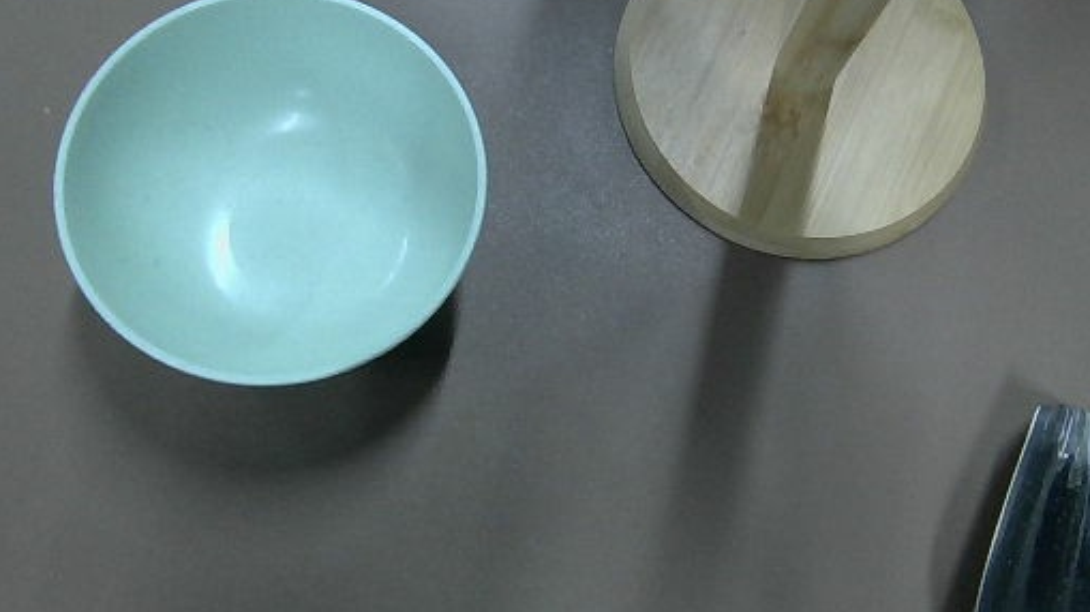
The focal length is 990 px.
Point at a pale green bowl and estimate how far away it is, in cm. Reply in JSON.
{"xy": [270, 172], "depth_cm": 36.3}
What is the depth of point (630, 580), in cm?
35.1
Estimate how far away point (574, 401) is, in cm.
36.4
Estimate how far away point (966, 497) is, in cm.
36.8
